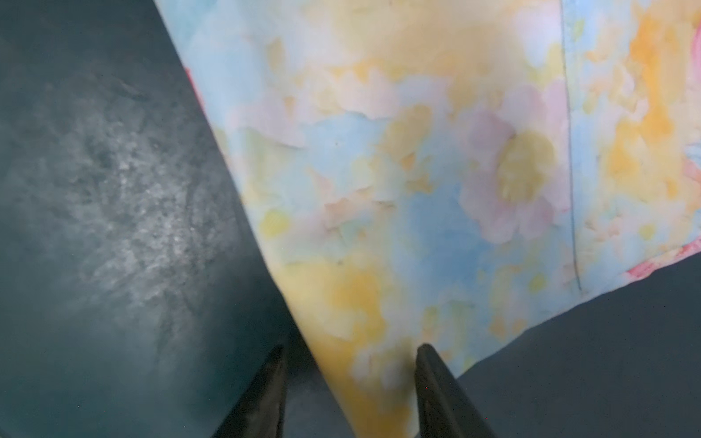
Q: What's the distance from my viewpoint to the point at (x=466, y=266) (metres)?
A: 0.110 m
Q: Range to the point at (x=492, y=373) (metres)?
A: 0.131 m
Q: For the point at (x=641, y=65) and the point at (x=193, y=52), whose distance to the camera is larger?
A: the point at (x=641, y=65)
Q: What distance is the point at (x=449, y=230) from the camera at (metres)?
A: 0.105 m
